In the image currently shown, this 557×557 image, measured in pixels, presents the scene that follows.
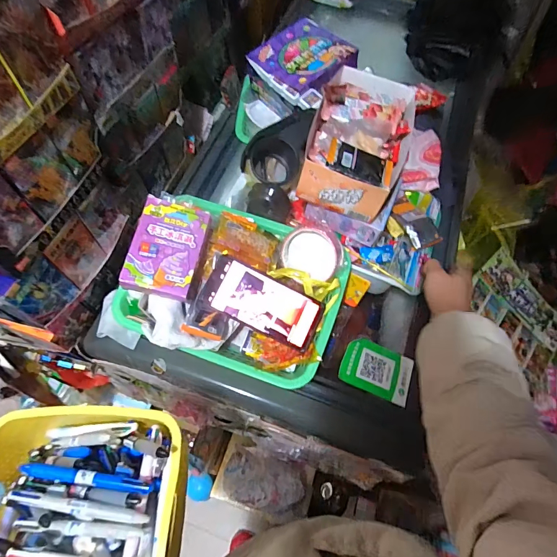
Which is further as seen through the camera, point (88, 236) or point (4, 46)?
point (88, 236)

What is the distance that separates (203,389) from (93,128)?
41.3 centimetres

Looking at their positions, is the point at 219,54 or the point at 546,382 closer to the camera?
the point at 219,54

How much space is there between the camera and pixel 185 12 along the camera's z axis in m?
0.632

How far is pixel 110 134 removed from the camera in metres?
0.534

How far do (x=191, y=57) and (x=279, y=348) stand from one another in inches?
22.99

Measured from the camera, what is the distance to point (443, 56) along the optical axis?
0.936 m

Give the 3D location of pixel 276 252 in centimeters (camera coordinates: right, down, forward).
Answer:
(-0.2, -4.0, 55.1)

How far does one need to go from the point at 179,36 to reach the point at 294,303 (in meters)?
0.519

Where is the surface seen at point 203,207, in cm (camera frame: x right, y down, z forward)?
(-11.6, -11.1, 56.8)

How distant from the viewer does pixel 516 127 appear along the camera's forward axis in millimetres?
1220

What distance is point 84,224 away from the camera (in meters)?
0.535

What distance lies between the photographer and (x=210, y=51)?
754 millimetres

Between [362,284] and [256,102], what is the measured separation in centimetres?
43.8

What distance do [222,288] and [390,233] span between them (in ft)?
1.027

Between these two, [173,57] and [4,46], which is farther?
[173,57]

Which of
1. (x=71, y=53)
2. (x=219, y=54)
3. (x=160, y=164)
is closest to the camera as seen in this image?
(x=71, y=53)

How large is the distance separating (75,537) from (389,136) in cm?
60.3

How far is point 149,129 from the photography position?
0.623m

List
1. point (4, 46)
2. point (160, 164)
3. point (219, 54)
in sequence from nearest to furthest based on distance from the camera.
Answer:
1. point (4, 46)
2. point (160, 164)
3. point (219, 54)

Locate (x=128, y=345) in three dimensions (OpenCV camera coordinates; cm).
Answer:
(-24.0, 10.6, 58.1)

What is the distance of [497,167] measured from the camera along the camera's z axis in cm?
111.2

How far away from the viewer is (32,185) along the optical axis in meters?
0.432
